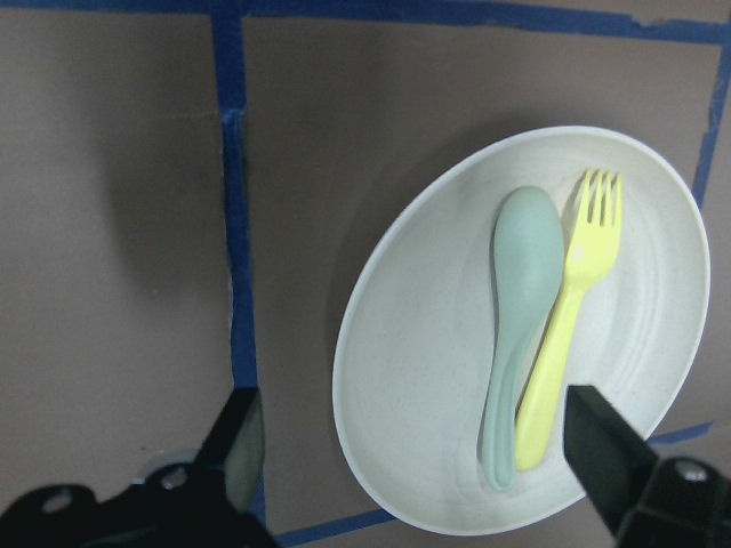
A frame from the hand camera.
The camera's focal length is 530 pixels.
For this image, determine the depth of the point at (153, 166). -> 7.5 in, roughly.
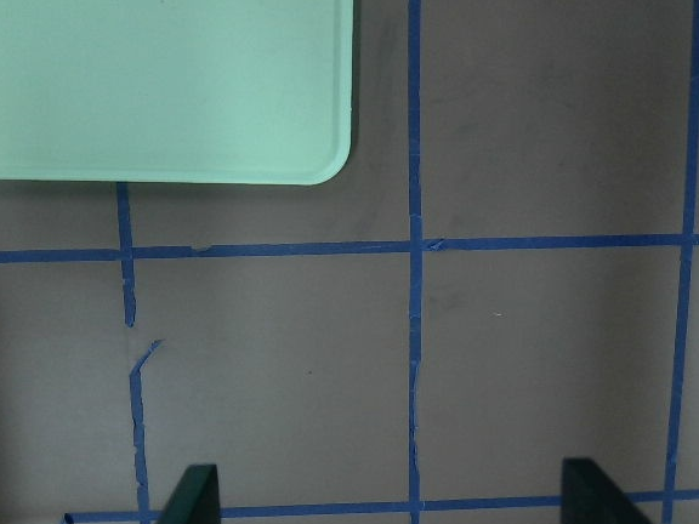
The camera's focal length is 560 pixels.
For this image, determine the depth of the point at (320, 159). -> 18.5 in, roughly.
